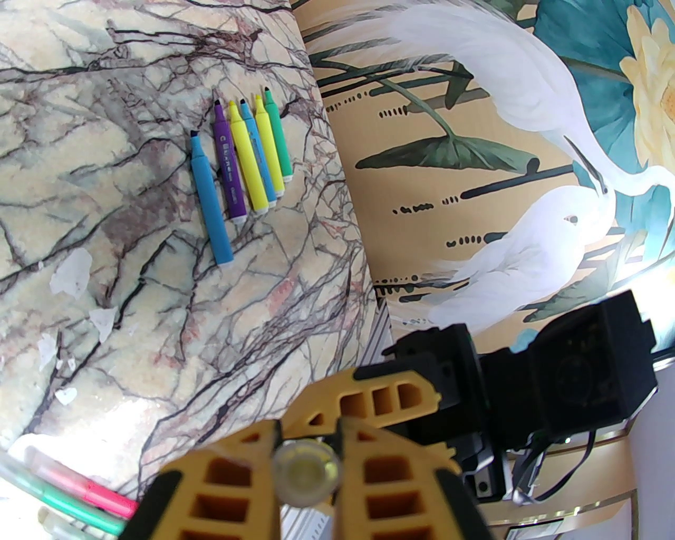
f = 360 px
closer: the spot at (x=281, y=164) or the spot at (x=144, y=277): spot at (x=144, y=277)
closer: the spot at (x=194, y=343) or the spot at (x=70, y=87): spot at (x=70, y=87)
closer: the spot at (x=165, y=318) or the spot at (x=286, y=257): spot at (x=165, y=318)
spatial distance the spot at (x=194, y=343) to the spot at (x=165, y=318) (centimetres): 3.5
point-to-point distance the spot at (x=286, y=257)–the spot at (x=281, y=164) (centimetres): 10.7
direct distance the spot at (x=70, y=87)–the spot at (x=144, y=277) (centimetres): 14.9
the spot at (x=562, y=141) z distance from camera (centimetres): 48.7
